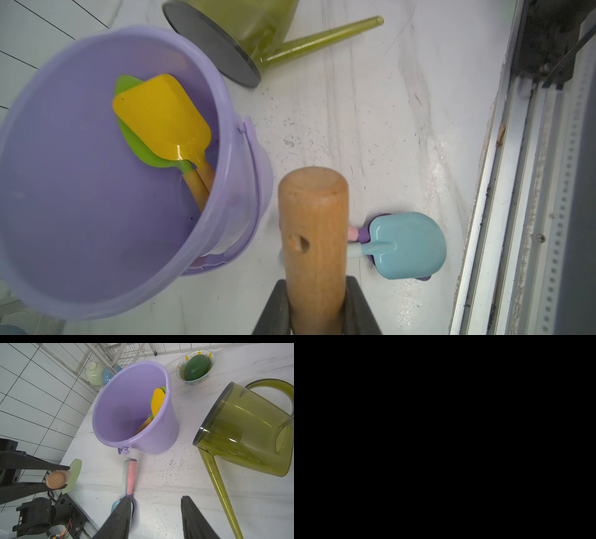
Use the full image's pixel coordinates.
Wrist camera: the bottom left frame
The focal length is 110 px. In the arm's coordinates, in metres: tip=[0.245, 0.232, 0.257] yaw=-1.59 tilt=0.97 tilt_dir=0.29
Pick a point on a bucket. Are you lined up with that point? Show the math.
Bucket: at (156, 442)
Going straight down, the gripper lands at: (193, 498)
Error right in the image: about -0.059 m
Error up in the image: about 0.112 m
Image right, in the arm's axes = (cos(yaw), sin(yaw)) = (cos(-1.59), sin(-1.59)) = (-0.019, -1.000)
Image up, in the arm's axes = (-sin(yaw), cos(yaw)) = (1.000, -0.019)
Move = error right * image right + error up * image up = -0.059 * (-0.019, -1.000) + 0.112 * (1.000, -0.019) = (0.113, 0.057) m
Goal = tip + move = (0.245, 0.232) + (0.113, 0.057) = (0.358, 0.289) m
Length of the move = sqrt(0.113^2 + 0.057^2) = 0.127 m
Lined up (within 0.02 m)? 0.127 >= 0.02, so no
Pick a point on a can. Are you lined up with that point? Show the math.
Can: at (248, 434)
Going straight down, the gripper lands at: (193, 498)
Error right in the image: about 0.125 m
Error up in the image: about 0.103 m
Image right, in the arm's axes = (cos(yaw), sin(yaw)) = (cos(-1.59), sin(-1.59)) = (-0.019, -1.000)
Image up, in the arm's axes = (-sin(yaw), cos(yaw)) = (1.000, -0.019)
Move = error right * image right + error up * image up = 0.125 * (-0.019, -1.000) + 0.103 * (1.000, -0.019) = (0.101, -0.127) m
Goal = tip + move = (0.245, 0.232) + (0.101, -0.127) = (0.346, 0.105) m
Length of the move = sqrt(0.101^2 + (-0.127)^2) = 0.162 m
Lined up (within 0.02 m)? 0.162 >= 0.02, so no
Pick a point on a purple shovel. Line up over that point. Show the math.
Purple shovel: at (132, 476)
Going straight down, the gripper lands at: (193, 498)
Error right in the image: about -0.173 m
Error up in the image: about 0.053 m
Image right, in the arm's axes = (cos(yaw), sin(yaw)) = (cos(-1.59), sin(-1.59)) = (-0.019, -1.000)
Image up, in the arm's axes = (-sin(yaw), cos(yaw)) = (1.000, -0.019)
Move = error right * image right + error up * image up = -0.173 * (-0.019, -1.000) + 0.053 * (1.000, -0.019) = (0.056, 0.172) m
Goal = tip + move = (0.245, 0.232) + (0.056, 0.172) = (0.301, 0.404) m
Length of the move = sqrt(0.056^2 + 0.172^2) = 0.181 m
Lined up already (within 0.02 m)? 0.181 >= 0.02, so no
